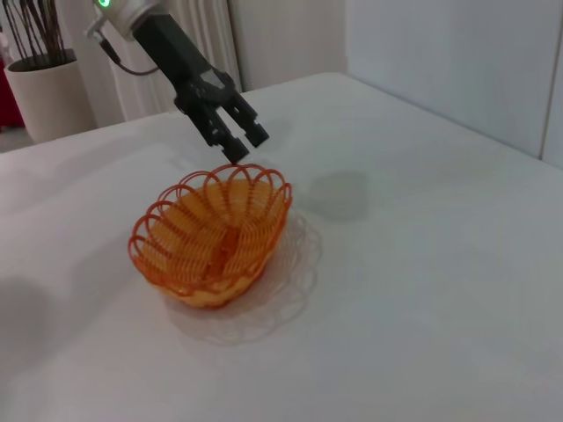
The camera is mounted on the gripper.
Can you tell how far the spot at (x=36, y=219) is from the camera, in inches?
I'd say 22.2 in.
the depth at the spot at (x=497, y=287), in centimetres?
Somewhere near 39.2 cm.
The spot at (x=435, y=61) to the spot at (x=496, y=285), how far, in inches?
I'd say 14.0 in.
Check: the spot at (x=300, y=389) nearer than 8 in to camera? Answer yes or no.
No
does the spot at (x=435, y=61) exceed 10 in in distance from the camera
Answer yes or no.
Yes
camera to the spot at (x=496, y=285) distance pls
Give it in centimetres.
39.3 cm, roughly.
